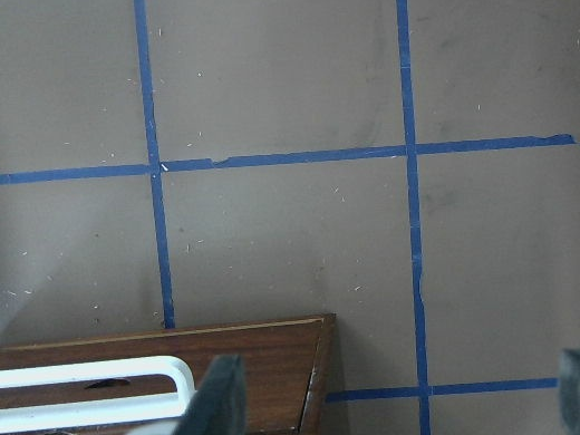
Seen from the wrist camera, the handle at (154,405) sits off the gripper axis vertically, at 12.7 centimeters down.
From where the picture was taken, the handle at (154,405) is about 37.1 centimeters away.
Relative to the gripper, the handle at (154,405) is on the left.
